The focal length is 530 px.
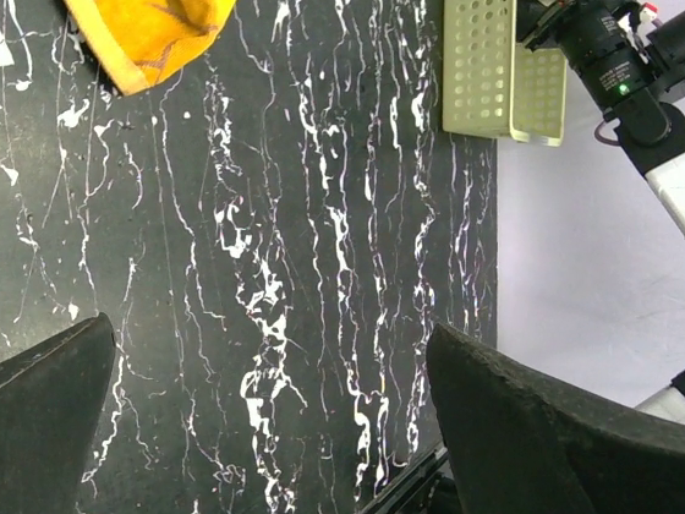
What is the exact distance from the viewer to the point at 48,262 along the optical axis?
27.2 centimetres

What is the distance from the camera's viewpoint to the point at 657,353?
0.788 meters

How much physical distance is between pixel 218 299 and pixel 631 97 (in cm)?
46.4

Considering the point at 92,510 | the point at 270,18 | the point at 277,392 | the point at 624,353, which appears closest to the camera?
the point at 92,510

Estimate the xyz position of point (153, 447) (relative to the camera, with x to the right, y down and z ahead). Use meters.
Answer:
(-0.126, 0.128, 0.340)

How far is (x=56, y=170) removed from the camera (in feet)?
0.894

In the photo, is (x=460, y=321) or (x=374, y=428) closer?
(x=374, y=428)

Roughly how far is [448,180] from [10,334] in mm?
530

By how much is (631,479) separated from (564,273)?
82.1cm

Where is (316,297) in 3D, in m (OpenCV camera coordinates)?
(-0.025, 0.037, 0.474)

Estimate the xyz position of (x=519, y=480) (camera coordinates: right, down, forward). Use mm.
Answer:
(29, 38, 93)

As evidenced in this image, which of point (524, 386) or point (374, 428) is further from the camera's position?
point (374, 428)

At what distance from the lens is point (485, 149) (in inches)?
29.98

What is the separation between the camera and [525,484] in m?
0.091

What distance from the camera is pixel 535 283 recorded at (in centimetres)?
85.7

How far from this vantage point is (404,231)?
0.594 meters

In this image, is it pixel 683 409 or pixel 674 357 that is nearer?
pixel 683 409

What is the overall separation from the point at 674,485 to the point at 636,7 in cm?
72.9

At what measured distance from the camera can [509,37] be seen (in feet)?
1.934

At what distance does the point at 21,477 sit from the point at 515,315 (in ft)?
2.797

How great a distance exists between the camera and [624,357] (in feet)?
2.662

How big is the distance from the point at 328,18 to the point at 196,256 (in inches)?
9.65

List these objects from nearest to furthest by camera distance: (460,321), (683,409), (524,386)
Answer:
(524,386) < (683,409) < (460,321)
